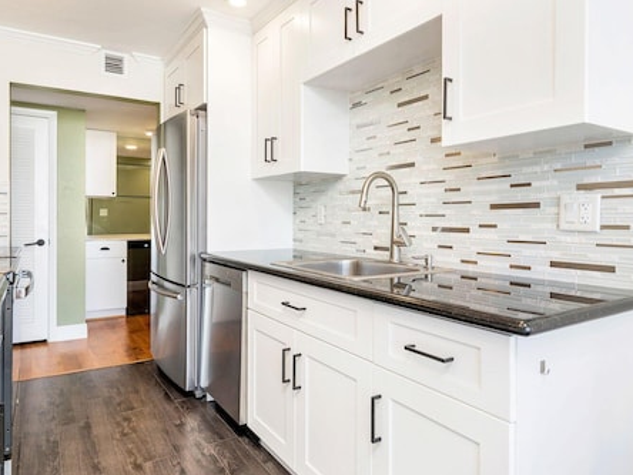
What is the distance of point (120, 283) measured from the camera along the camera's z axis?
4.84 meters

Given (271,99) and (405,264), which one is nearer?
(405,264)

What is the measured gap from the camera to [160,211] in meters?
3.01

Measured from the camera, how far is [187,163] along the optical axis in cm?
268

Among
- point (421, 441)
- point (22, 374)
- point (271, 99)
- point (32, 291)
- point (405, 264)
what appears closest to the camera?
point (421, 441)

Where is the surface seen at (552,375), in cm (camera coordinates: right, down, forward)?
(56, 32, 111)

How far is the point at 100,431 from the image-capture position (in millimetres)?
2307

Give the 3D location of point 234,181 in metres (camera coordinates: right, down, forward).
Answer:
(-0.52, -0.35, 2.82)

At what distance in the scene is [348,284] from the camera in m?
1.49

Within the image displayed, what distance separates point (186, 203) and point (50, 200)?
6.16 feet

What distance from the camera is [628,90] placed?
1274 millimetres

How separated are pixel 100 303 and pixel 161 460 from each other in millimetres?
3105

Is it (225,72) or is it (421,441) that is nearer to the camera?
(421,441)

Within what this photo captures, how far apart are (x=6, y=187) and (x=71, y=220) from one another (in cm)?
103

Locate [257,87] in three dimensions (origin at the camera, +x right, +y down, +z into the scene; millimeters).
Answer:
(-369, -933, 2771)

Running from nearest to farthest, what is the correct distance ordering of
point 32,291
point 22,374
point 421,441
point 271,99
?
1. point 421,441
2. point 271,99
3. point 22,374
4. point 32,291

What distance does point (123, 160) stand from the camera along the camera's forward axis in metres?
6.29

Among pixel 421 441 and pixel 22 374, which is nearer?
pixel 421 441

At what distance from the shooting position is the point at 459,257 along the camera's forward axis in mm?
1892

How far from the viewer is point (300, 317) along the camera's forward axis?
5.93 feet

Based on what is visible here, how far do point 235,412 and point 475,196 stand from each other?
154 centimetres

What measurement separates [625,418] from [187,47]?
2997 mm

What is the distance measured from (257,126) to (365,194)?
3.43ft
